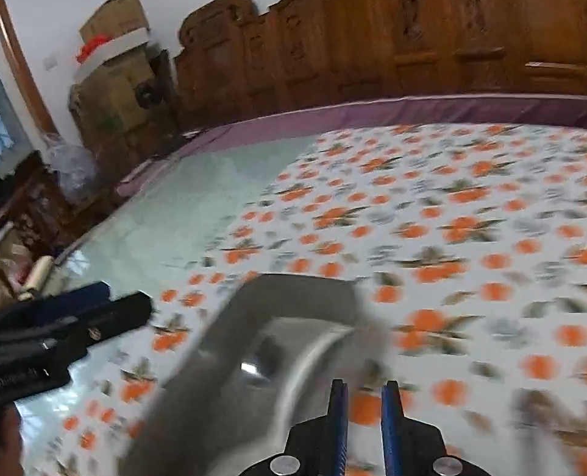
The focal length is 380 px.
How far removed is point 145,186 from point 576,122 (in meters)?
1.143

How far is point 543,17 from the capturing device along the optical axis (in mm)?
831

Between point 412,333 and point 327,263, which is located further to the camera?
point 327,263

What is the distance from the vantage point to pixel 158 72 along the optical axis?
1979 mm

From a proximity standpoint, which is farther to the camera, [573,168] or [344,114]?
[344,114]

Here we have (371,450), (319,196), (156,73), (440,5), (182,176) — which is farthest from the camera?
(156,73)

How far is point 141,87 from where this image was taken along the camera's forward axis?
1.697 m

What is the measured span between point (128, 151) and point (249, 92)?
686 mm

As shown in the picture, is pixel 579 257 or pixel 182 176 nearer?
pixel 579 257

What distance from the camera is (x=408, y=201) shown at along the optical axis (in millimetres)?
439

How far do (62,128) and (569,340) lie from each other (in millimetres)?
2446

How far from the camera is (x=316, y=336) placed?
31.3 centimetres

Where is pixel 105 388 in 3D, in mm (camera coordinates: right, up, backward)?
(-225, -159, -370)

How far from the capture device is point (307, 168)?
62.8cm

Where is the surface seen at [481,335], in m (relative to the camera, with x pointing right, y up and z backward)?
(0.142, -0.072, -0.251)

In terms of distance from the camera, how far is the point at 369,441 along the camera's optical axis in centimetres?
22.0

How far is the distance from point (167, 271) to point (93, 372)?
182 millimetres

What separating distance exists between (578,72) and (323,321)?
1135 mm

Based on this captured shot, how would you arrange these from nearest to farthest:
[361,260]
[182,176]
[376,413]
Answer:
[376,413] < [361,260] < [182,176]

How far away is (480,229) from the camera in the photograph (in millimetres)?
351

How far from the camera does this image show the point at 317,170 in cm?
60.4

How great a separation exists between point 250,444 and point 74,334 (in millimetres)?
165

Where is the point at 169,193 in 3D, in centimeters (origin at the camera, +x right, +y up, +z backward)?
(-28.7, 10.8, -83.5)
